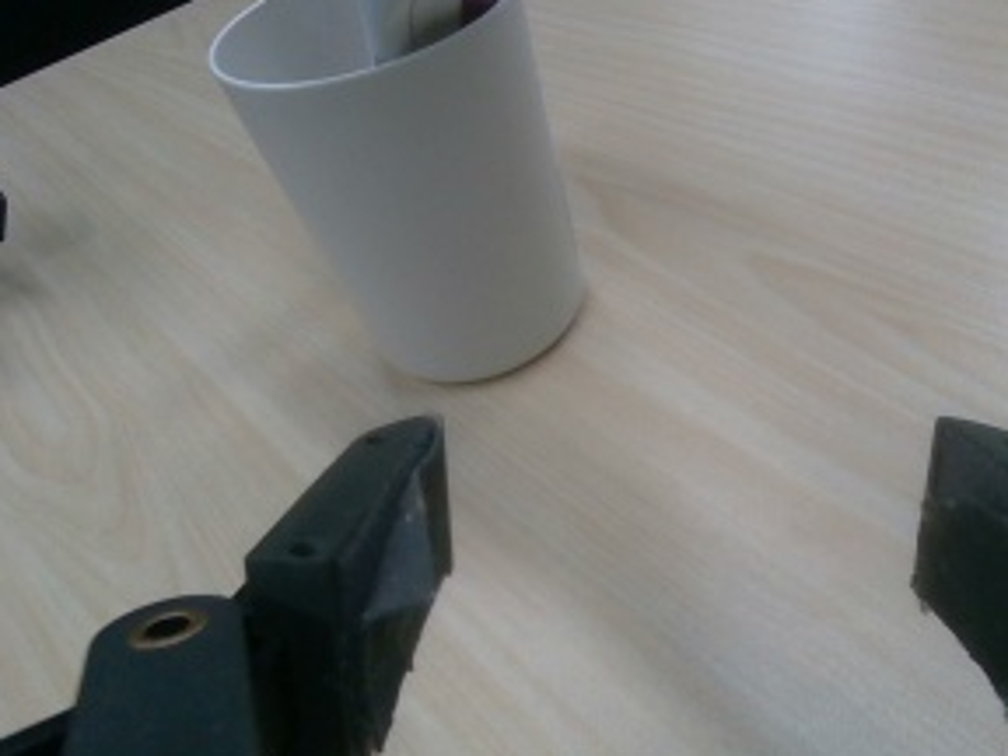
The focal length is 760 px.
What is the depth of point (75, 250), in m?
0.333
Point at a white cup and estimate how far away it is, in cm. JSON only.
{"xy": [400, 141], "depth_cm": 17.0}
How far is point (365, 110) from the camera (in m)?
0.163
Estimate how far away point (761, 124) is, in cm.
30.2
